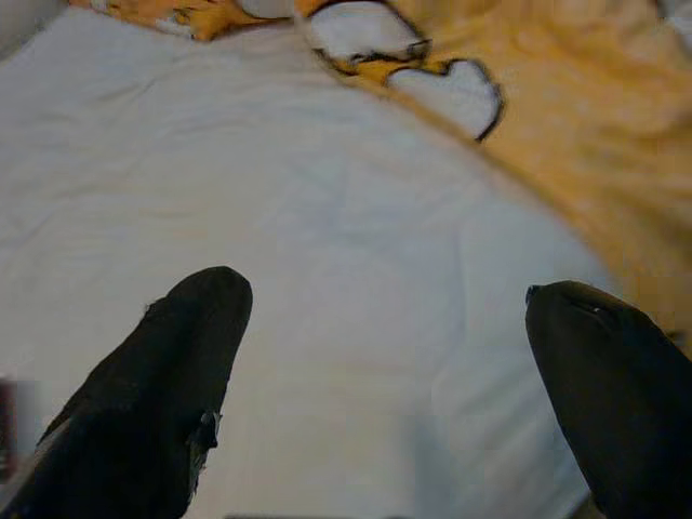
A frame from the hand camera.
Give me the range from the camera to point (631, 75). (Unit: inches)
13.0
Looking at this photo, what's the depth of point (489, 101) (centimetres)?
37.5
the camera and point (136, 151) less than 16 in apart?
no
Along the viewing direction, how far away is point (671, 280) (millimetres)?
295
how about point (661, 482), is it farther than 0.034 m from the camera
yes
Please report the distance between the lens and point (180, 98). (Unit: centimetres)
57.4
